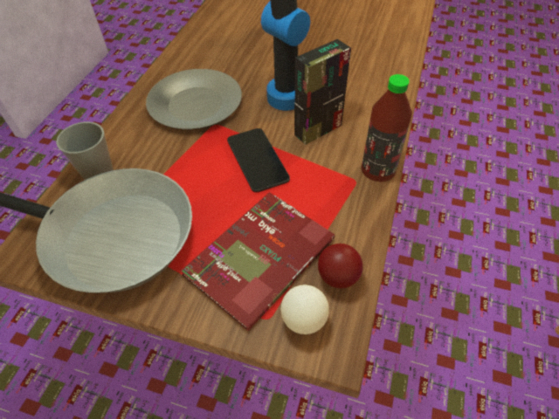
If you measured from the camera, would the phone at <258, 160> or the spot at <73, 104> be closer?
Looks like the phone at <258, 160>.
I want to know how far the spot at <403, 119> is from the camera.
About 27.1 inches from the camera.
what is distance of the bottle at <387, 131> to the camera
About 27.7 inches from the camera.
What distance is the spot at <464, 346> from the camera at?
51.1 inches, roughly.
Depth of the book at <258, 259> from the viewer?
It's roughly 27.0 inches from the lens.
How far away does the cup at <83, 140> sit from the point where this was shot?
The camera is 31.3 inches from the cup at <83, 140>.
